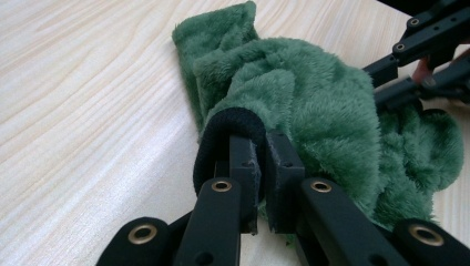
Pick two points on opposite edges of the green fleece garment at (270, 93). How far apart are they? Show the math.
Actual size ≈ 23.4 cm
Edges: (173, 37), (437, 189)
Apparent size = √((437 − 173)² + (189 − 37)²) = 305 px
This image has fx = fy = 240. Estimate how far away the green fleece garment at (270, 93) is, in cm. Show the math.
Depth = focal length × actual size ÷ apparent size = 240 × 23.4 ÷ 305 = 18.4 cm
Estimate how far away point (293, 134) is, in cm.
11.8
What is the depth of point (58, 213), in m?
0.138
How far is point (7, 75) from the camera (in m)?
0.176
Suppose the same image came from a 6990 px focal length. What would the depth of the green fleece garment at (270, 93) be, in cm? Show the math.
Depth = focal length × actual size ÷ apparent size = 6990 × 23.4 ÷ 305 = 536.3 cm
